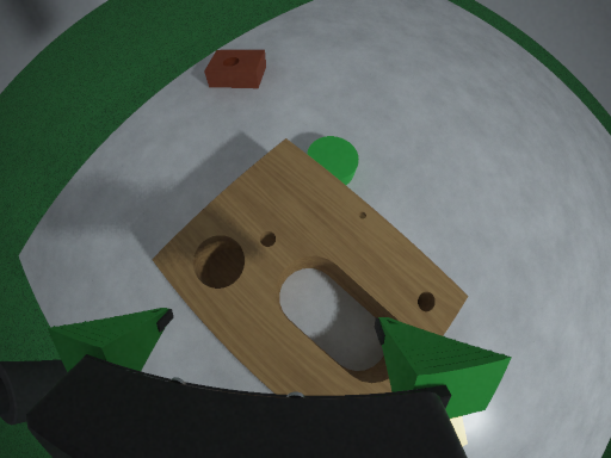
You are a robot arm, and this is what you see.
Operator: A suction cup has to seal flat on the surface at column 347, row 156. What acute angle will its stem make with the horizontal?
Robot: approx. 90°
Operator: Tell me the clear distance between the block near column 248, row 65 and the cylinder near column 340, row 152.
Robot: approx. 12 centimeters
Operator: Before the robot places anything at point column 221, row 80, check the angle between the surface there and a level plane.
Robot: approx. 90°
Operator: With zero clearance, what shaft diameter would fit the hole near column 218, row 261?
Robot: approx. 4 centimeters
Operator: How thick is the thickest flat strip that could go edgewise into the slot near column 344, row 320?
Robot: approx. 5 centimeters
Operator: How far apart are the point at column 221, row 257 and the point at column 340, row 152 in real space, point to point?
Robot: approx. 15 centimeters
